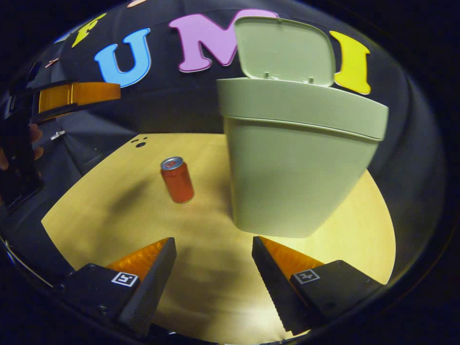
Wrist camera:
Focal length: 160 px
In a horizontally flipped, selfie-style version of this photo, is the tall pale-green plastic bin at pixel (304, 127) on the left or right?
Left.

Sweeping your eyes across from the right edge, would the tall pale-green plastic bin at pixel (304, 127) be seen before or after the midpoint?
Before.

